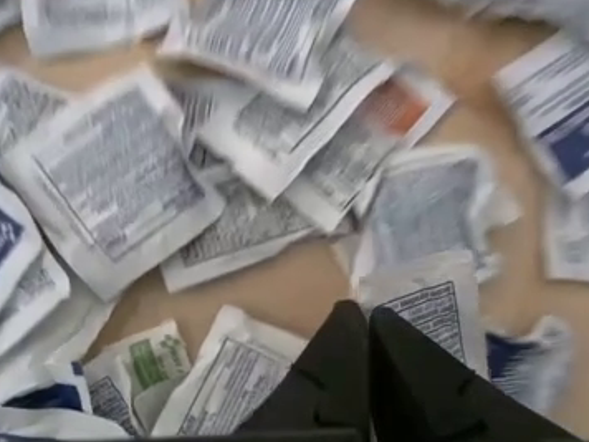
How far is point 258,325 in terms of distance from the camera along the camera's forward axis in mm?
154

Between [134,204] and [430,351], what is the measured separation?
3.79 inches

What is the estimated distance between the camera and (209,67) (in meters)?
0.160

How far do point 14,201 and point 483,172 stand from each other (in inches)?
5.38

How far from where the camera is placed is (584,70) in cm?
17.4

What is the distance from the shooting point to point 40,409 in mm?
141

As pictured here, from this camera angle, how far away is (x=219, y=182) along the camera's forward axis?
0.155 meters

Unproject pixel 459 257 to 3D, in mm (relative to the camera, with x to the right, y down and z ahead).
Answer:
(50, 11, 159)

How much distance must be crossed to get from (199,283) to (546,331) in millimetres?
109

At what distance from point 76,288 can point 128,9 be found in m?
0.082

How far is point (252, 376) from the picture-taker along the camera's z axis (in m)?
0.147

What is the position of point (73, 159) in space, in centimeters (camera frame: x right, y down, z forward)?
(-6.0, -1.7, 15.0)

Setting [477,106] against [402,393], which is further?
[477,106]

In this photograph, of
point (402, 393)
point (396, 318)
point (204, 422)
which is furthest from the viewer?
point (204, 422)

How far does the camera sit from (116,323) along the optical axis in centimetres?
15.1

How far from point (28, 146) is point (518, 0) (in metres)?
0.155

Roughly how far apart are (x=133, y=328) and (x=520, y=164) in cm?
12.9

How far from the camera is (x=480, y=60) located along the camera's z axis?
173mm

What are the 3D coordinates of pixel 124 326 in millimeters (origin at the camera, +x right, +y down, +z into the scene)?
(-47, 30, 151)

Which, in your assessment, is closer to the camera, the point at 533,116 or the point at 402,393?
the point at 402,393

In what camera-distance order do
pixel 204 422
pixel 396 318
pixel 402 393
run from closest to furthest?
pixel 402 393 < pixel 396 318 < pixel 204 422

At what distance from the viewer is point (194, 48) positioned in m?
0.158

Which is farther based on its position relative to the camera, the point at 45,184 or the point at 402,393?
the point at 45,184
